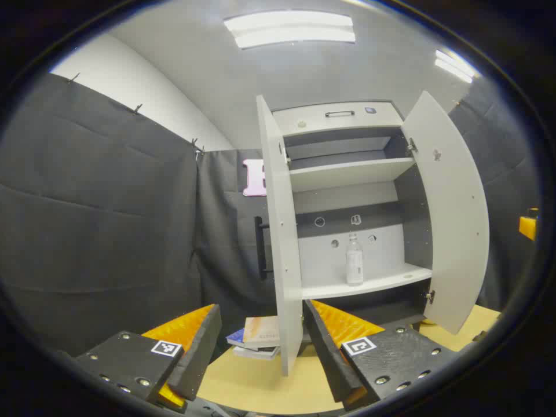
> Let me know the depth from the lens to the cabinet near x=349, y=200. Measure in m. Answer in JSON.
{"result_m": 0.849}
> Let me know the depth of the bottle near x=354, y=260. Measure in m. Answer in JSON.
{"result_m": 0.589}
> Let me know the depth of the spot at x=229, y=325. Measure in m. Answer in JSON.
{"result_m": 1.024}
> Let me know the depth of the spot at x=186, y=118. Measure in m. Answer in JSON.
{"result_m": 1.751}
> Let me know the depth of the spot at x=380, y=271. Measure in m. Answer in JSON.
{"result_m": 0.744}
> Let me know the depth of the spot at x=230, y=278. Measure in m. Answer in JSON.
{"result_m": 1.114}
